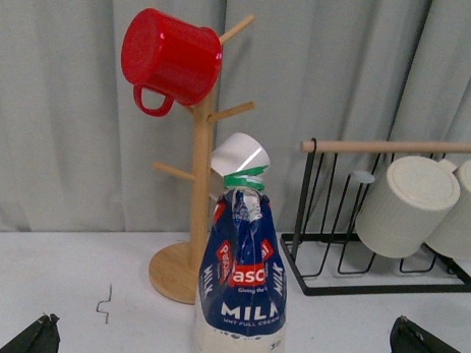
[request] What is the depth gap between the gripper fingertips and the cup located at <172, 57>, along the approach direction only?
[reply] 0.298 meters.
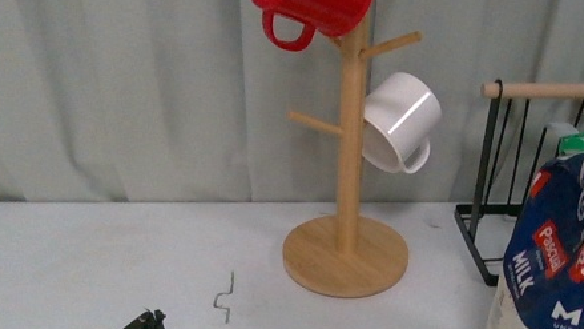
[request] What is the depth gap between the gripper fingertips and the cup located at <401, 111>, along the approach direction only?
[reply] 0.371 meters.
